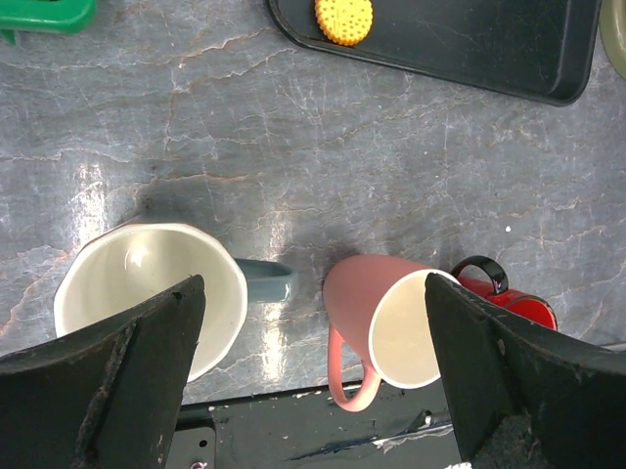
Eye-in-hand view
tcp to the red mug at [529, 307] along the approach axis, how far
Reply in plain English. Around 79 millimetres forward.
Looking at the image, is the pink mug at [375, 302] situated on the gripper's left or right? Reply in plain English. Right, I think.
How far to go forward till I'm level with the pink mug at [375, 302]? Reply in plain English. Something like 43 millimetres.
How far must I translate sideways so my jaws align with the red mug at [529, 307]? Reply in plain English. 179 millimetres to the right to line up with the red mug at [529, 307].
